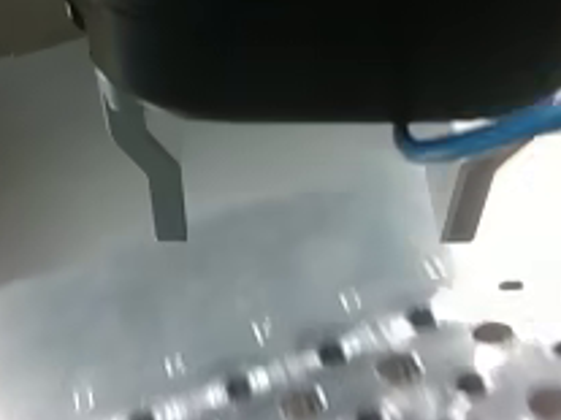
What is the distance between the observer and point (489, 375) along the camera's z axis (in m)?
0.155

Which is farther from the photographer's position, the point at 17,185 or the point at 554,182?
the point at 17,185

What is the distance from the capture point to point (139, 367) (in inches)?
6.86

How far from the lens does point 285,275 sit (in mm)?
189

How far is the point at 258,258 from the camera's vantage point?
0.642 ft

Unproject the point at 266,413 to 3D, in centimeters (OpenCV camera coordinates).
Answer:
(-0.3, 3.9, 15.8)

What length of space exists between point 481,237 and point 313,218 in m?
0.041

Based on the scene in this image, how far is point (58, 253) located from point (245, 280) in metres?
1.271

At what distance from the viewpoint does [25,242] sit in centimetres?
144.3

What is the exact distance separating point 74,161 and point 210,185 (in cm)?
33.0

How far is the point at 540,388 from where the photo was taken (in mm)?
150

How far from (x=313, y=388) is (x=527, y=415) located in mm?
39

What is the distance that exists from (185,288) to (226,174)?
1313 mm

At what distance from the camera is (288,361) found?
16.7 centimetres

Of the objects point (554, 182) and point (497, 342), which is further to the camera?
point (554, 182)

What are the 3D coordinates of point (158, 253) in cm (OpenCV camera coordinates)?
(-3.1, 1.1, 20.6)

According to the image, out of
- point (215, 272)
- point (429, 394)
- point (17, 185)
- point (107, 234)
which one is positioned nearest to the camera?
point (429, 394)

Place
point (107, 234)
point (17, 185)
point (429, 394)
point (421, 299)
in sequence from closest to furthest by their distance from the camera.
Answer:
point (429, 394) → point (421, 299) → point (107, 234) → point (17, 185)

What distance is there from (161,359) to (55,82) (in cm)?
190.3

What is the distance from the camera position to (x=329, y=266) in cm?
18.8

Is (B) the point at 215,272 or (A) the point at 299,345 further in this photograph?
(B) the point at 215,272

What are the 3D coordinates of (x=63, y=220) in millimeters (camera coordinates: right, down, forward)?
(-393, 20, 1480)

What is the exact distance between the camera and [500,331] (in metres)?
0.163
